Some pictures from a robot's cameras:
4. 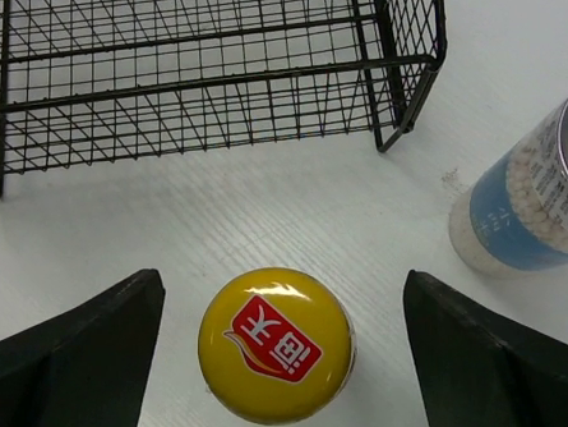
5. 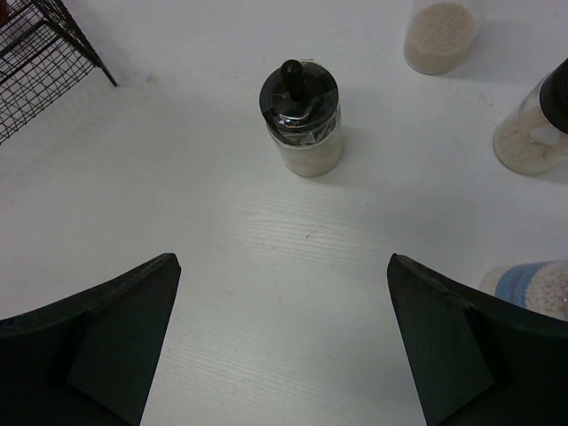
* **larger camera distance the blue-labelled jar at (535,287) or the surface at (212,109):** the surface at (212,109)
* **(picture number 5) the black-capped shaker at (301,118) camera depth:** 25.9 cm
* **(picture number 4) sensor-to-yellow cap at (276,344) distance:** 10.3 cm
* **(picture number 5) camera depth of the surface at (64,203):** 41.1 cm
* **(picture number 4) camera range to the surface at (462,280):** 29.1 cm
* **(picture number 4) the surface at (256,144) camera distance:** 31.6 cm
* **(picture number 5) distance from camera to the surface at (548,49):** 34.4 cm
